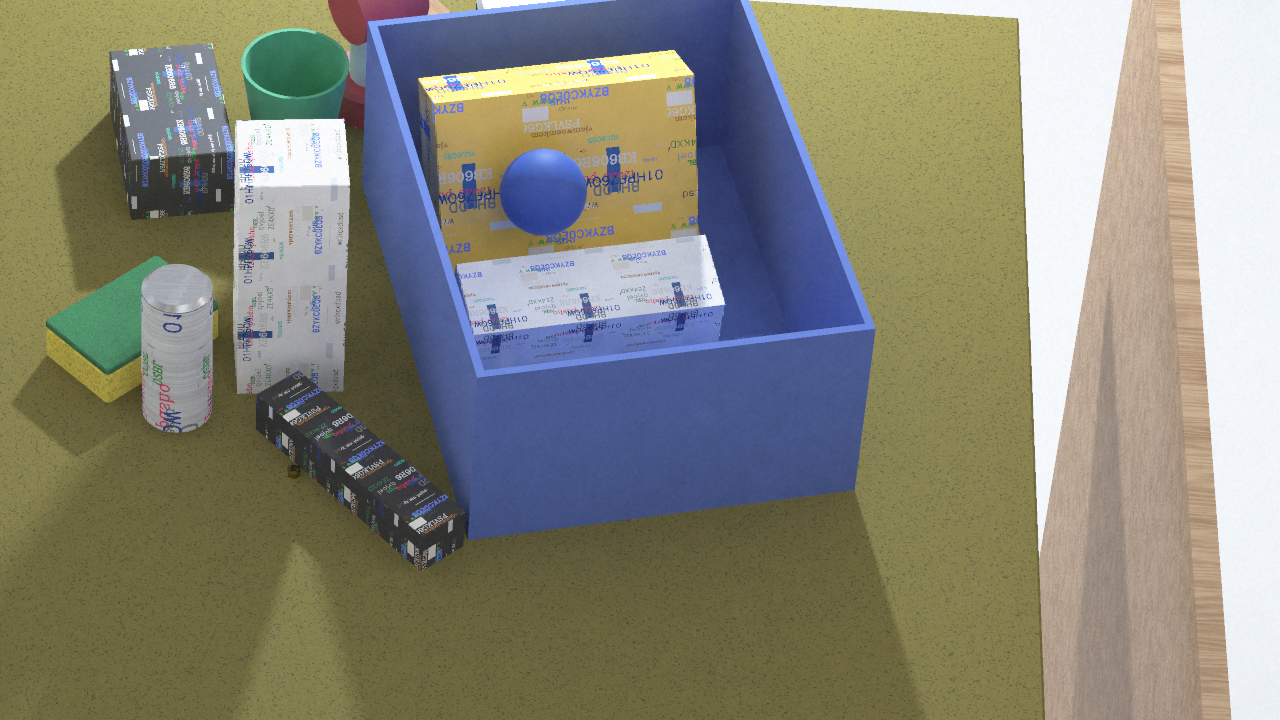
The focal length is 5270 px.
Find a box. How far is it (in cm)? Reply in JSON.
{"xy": [360, 470], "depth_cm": 392.2}
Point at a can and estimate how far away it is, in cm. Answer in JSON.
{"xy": [177, 348], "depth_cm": 392.5}
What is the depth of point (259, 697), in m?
3.806
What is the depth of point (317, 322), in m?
3.981
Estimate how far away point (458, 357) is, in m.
3.878
